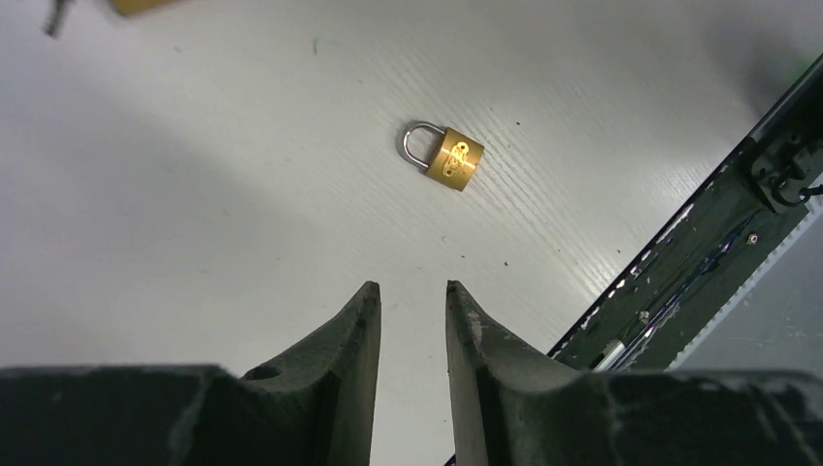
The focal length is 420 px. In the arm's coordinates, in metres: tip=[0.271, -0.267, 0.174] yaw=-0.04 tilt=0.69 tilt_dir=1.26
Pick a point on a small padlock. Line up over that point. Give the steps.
Small padlock: at (455, 159)
Spot straight below the gripper: (366, 211)
Offset right in the picture ≈ 0.062 m
Offset up in the picture ≈ 0.036 m
Picture right, in the arm's axes = (cos(yaw), sin(yaw)) = (cos(-0.04), sin(-0.04)) = (0.999, -0.040)
Picture up, in the arm's axes = (-sin(yaw), cos(yaw)) = (0.040, 0.999)
Move = offset right * picture right + offset up * picture up = 0.062 * (0.999, -0.040) + 0.036 * (0.040, 0.999) = (0.063, 0.033) m
Goal = tip + move = (0.271, -0.267) + (0.063, 0.033) = (0.334, -0.234) m
Length of the move = sqrt(0.063^2 + 0.033^2) = 0.071 m
Lined up before moving (within 0.02 m)? 0.071 >= 0.02, so no
